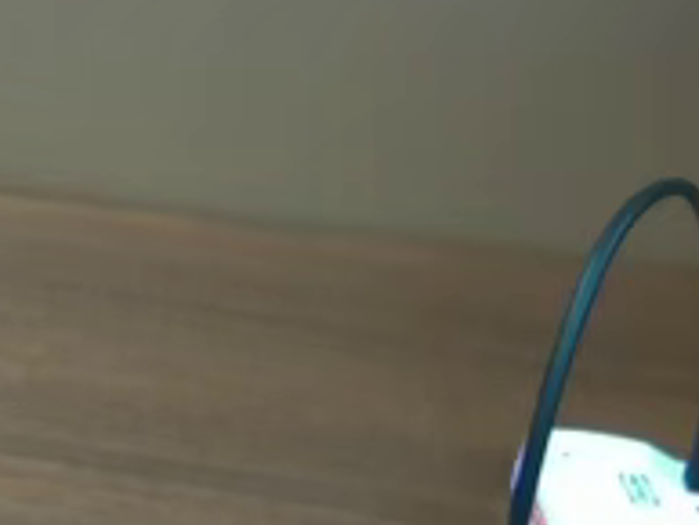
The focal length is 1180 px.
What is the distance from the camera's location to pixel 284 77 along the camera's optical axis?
0.620 metres

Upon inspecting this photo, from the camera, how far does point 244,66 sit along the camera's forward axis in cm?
61.6

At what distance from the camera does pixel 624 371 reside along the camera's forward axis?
1.865ft

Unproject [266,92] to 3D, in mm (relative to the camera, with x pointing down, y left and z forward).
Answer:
(-89, 45, 623)

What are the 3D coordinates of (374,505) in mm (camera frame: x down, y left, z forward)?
(87, -7, 439)

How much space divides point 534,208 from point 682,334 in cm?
10.2

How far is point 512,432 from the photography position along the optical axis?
502mm

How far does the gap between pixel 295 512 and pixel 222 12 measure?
0.927 feet

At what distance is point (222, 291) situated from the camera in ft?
1.863

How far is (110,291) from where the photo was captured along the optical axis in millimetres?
547

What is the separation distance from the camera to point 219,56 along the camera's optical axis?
2.006ft

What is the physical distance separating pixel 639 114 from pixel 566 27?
62 mm

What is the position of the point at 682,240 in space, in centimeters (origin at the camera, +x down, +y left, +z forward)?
(-1.2, -16.8, 68.4)

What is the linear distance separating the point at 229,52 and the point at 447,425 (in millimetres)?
229

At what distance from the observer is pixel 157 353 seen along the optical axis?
504mm

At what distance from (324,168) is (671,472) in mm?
305

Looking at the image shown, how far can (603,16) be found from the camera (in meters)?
0.625
